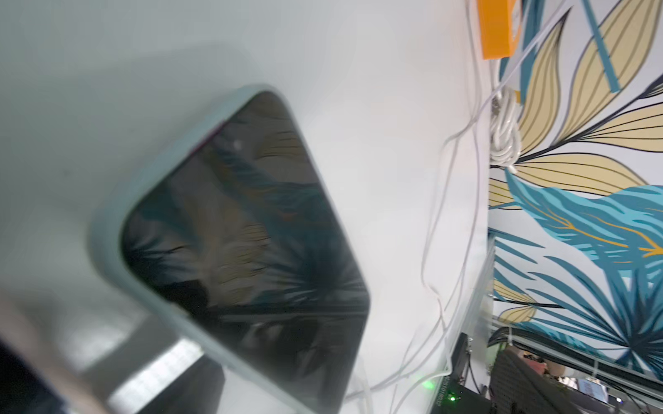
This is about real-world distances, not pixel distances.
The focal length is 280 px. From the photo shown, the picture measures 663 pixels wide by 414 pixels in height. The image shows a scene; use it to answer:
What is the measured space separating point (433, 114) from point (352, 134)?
0.115 metres

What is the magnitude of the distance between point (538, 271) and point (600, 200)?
0.661 feet

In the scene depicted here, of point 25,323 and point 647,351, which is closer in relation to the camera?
point 25,323

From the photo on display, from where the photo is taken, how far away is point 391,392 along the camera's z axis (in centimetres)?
26.1

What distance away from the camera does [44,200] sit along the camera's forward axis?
7.4 centimetres

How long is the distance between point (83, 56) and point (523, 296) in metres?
0.781

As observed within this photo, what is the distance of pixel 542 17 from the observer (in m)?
0.337

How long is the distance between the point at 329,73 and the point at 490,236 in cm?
57.4

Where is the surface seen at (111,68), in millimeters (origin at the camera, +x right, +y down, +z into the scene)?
(-57, -34, 78)

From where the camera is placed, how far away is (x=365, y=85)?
0.515 feet

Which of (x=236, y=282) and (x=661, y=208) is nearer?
(x=236, y=282)

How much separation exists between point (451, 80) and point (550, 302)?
0.585 m

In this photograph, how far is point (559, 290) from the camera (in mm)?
546

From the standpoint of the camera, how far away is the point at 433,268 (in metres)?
0.295

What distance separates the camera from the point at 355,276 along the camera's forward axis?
17.6 centimetres

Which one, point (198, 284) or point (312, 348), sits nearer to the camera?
point (198, 284)

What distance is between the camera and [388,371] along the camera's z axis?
0.810 ft

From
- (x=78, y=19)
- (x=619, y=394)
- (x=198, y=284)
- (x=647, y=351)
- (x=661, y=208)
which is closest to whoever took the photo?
(x=78, y=19)

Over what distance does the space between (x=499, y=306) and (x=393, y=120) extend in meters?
0.698

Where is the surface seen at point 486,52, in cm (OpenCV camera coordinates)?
(18.2, -16.9, 31.0)

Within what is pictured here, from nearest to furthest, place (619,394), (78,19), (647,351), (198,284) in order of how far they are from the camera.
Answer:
1. (78,19)
2. (198,284)
3. (647,351)
4. (619,394)

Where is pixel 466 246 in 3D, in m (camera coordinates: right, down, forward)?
(0.201, 0.055, 0.397)

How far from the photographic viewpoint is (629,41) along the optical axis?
11.68 inches
